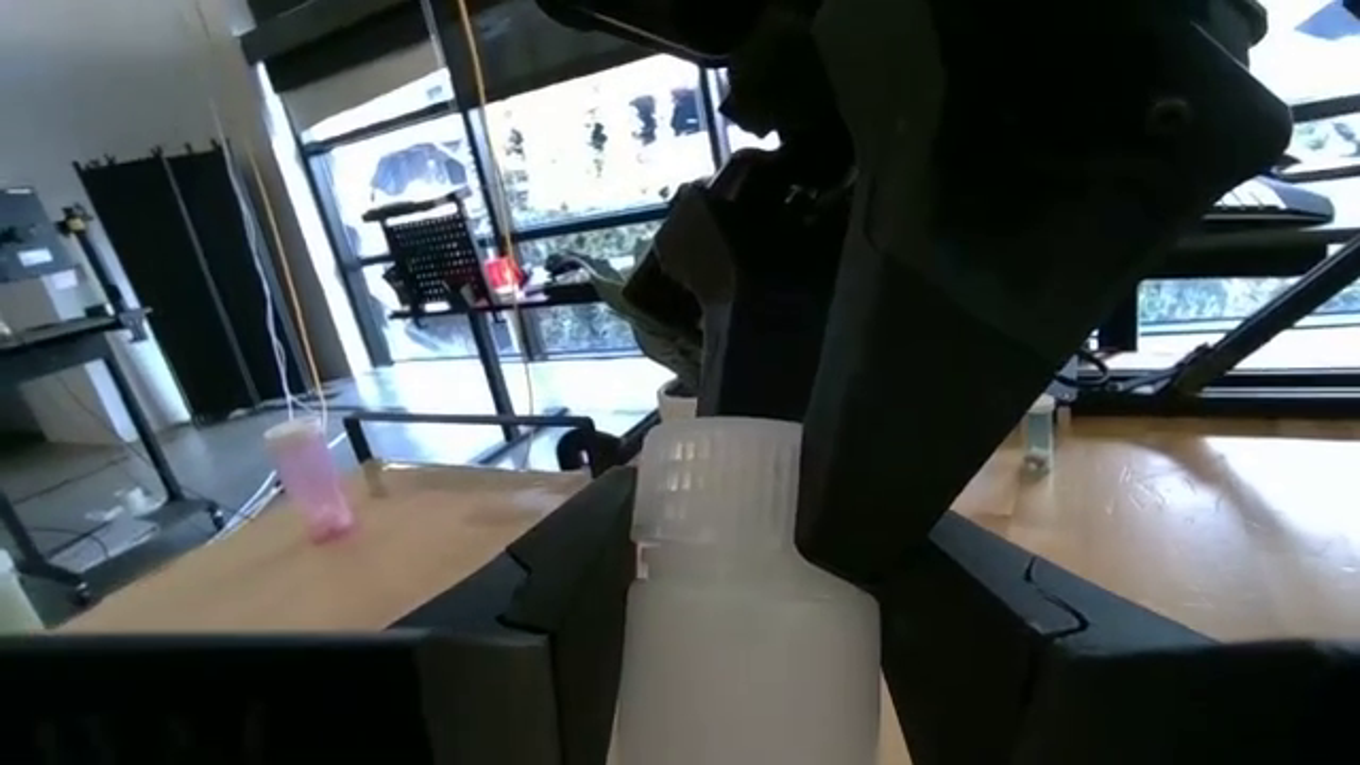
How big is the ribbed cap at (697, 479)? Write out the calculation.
Physical size ≈ 2.0 cm
Endpoints: (641, 475), (798, 488)
Size in the image = √((798 − 641)² + (488 − 475)²) = 158 px
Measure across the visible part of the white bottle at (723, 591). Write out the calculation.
Physical size ≈ 2.8 cm
Endpoints: (632, 591), (861, 591)
Size in the image = 861 − 632 = 229 px
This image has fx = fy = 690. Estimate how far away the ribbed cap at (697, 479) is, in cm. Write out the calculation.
Depth = focal length × physical size / size in the image = 690 × 2.0 / 158 = 8.7 cm
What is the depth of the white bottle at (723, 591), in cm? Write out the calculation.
Depth = focal length × physical size / size in the image = 690 × 2.8 / 229 = 8.4 cm
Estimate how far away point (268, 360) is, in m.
4.417
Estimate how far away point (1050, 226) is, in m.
0.090
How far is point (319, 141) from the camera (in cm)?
429.7
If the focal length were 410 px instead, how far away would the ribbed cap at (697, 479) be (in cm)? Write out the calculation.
Depth = focal length × physical size / size in the image = 410 × 2.0 / 158 = 5.2 cm
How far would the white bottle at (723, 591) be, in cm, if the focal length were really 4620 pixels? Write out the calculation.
Depth = focal length × physical size / size in the image = 4620 × 2.8 / 229 = 56.5 cm
